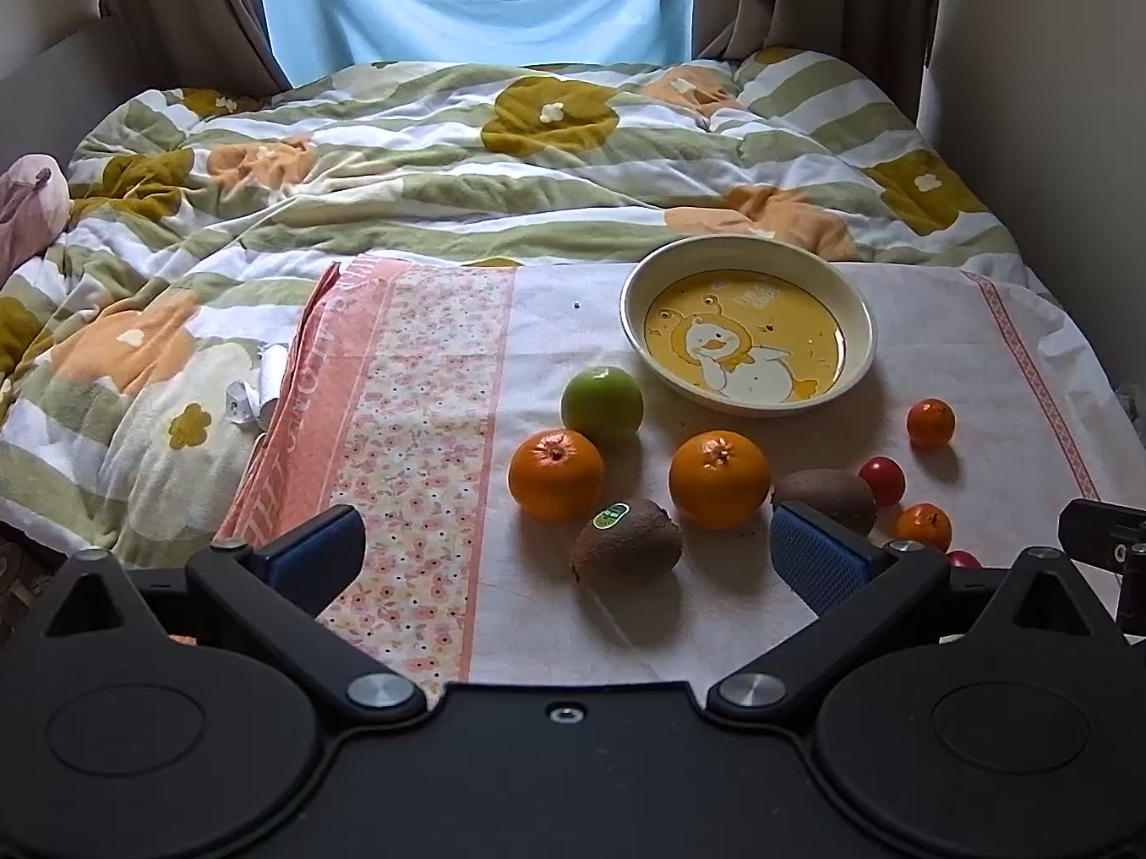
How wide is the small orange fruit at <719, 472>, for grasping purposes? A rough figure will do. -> 2 in, roughly.
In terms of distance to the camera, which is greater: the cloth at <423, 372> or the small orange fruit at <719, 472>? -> The cloth is farther.
